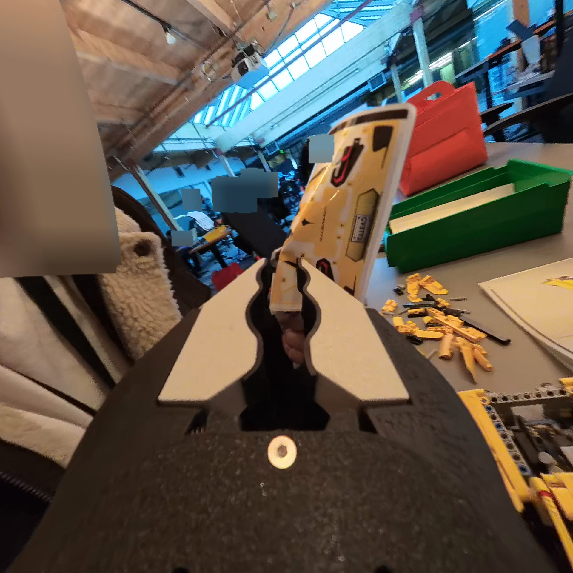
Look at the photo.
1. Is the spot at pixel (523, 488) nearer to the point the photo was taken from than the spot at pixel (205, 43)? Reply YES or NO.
YES
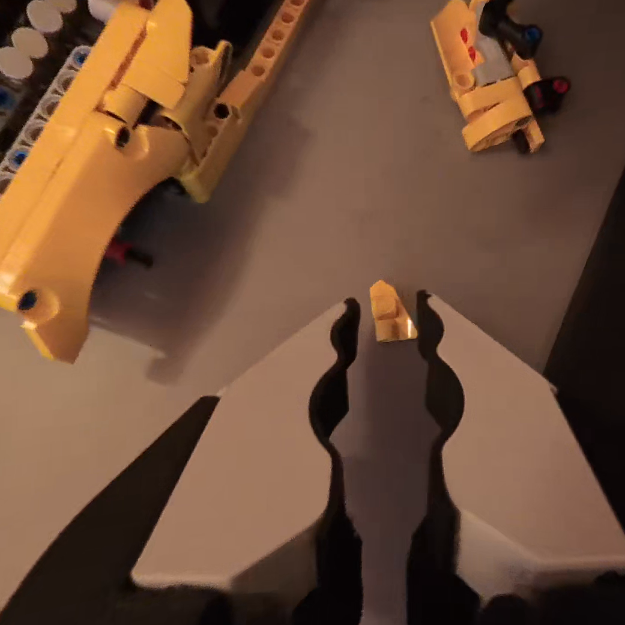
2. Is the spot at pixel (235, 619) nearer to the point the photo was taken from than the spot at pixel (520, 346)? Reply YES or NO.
YES
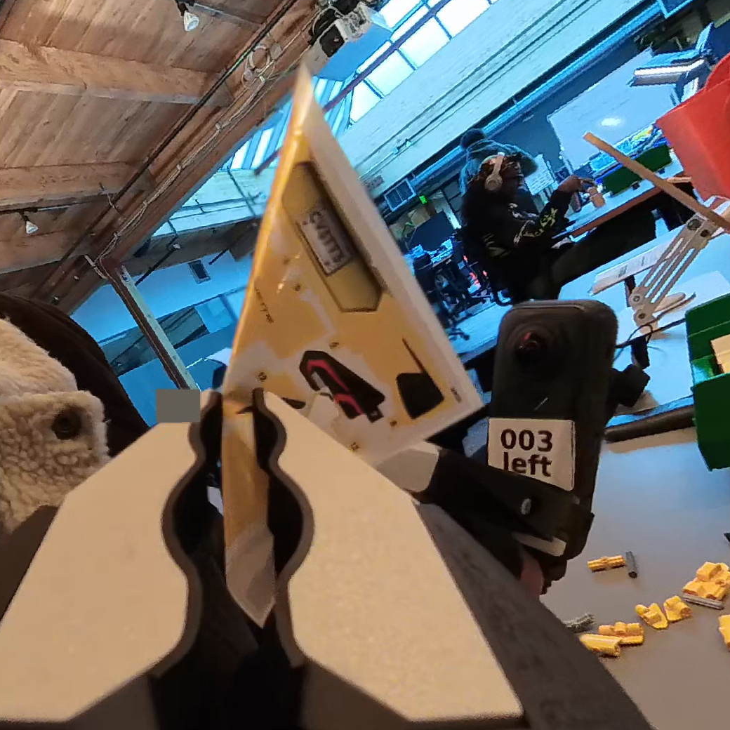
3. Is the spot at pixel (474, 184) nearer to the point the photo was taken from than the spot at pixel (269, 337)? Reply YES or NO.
NO
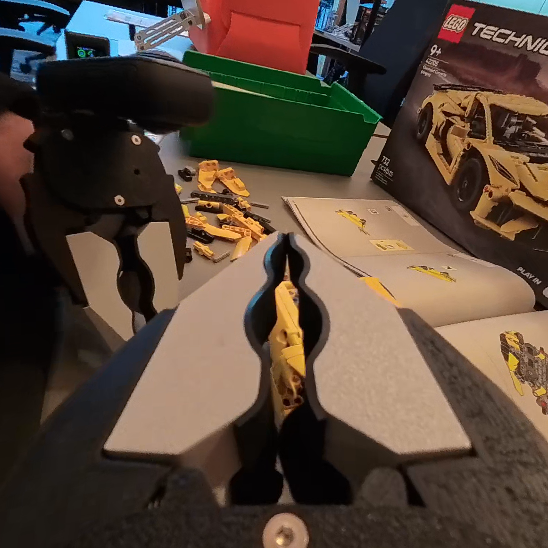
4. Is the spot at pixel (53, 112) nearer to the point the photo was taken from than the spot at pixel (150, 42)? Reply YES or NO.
YES
